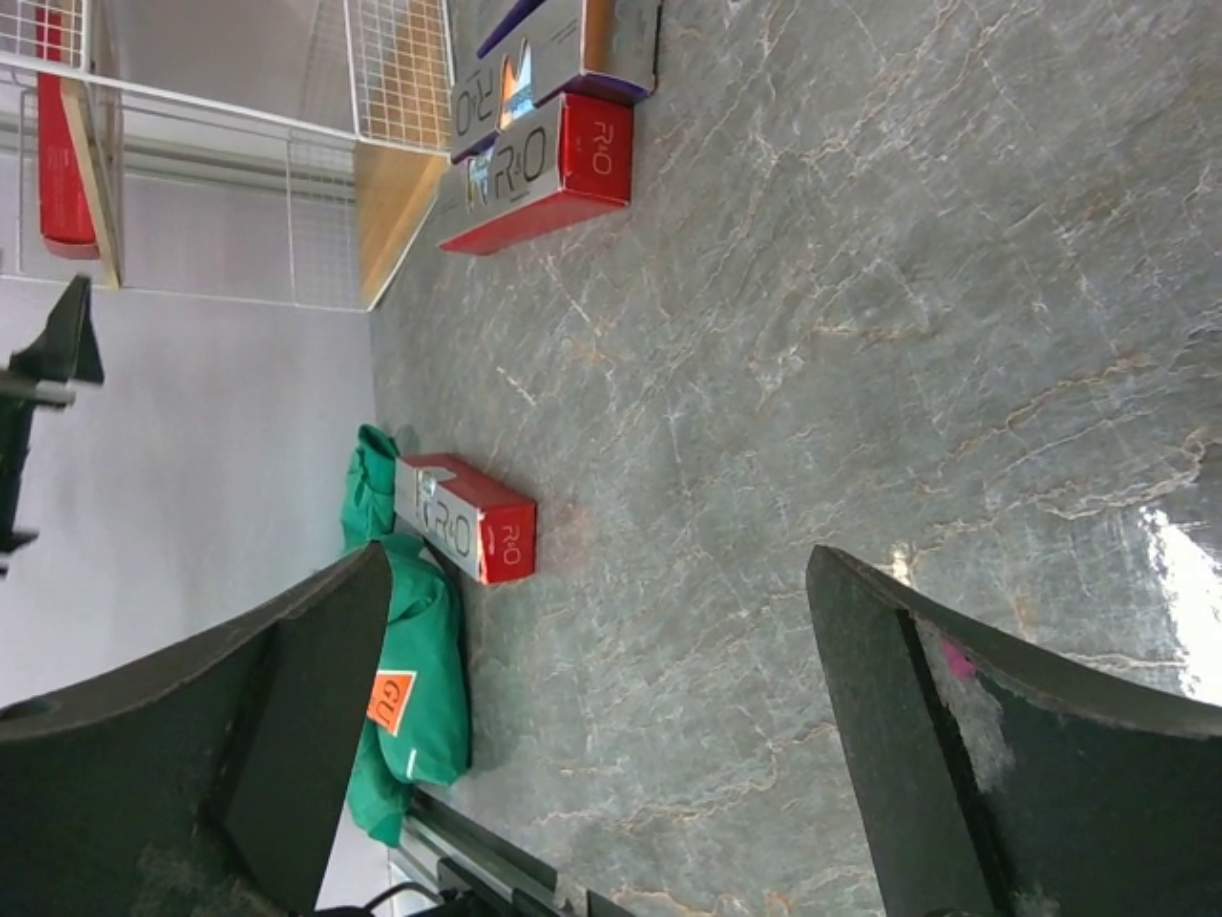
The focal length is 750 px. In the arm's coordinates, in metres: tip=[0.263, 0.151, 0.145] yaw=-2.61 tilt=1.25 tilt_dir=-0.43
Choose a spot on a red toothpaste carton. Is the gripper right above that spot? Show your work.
Red toothpaste carton: pixel (558, 170)
Where the gripper would land: (995, 535)
Offset right in the picture ≈ -0.187 m
Offset up in the picture ≈ 0.164 m
Picture right, in the arm's axes = (cos(yaw), sin(yaw)) = (cos(-2.61), sin(-2.61)) = (-0.862, -0.507)
Picture up, in the arm's axes = (-sin(yaw), cos(yaw)) = (0.507, -0.862)
Move = offset right * picture right + offset up * picture up = -0.187 * (-0.862, -0.507) + 0.164 * (0.507, -0.862) = (0.244, -0.047) m
Target = tip + move = (0.263, 0.151) + (0.244, -0.047) = (0.507, 0.104) m
Distance to move = sqrt(0.244^2 + (-0.047)^2) = 0.248 m
Lined up (within 0.02 m)? 0.248 >= 0.02, so no
